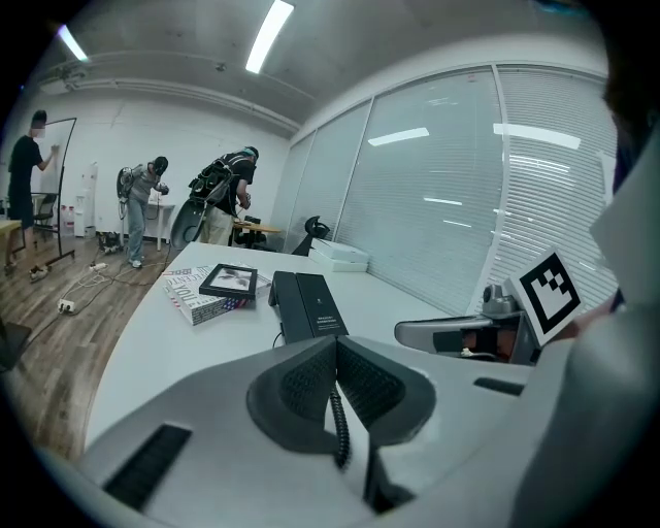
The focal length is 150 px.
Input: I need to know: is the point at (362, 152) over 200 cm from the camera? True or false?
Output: false
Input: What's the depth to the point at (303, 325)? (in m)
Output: 0.254 m
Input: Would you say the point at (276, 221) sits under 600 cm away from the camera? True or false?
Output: true
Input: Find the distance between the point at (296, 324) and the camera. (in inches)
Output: 9.9 in
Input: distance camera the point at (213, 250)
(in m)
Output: 0.609 m
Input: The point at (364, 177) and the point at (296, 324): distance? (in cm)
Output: 122.6 cm
